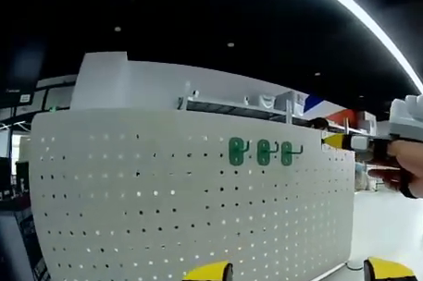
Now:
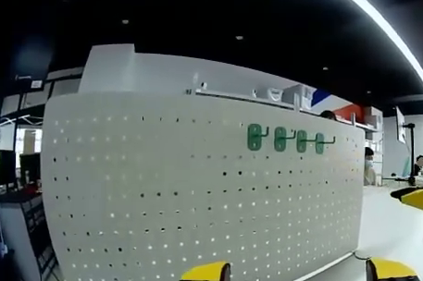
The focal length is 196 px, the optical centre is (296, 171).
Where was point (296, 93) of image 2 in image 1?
[288, 100]
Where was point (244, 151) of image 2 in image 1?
[228, 166]
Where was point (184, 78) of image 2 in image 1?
[176, 86]
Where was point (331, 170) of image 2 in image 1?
[319, 182]
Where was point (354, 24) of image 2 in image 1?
[345, 28]
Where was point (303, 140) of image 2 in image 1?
[288, 152]
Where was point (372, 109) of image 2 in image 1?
[365, 114]
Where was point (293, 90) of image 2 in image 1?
[285, 96]
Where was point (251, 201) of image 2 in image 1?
[238, 216]
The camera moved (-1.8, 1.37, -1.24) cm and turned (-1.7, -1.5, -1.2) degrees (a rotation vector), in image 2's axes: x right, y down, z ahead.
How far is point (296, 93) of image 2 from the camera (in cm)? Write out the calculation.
In image 1: (288, 100)
Lens distortion: too large to triangulate
Depth ~ 289.4 cm
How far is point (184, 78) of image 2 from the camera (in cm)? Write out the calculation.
In image 1: (176, 86)
Lens distortion: too large to triangulate
Depth ~ 218.2 cm
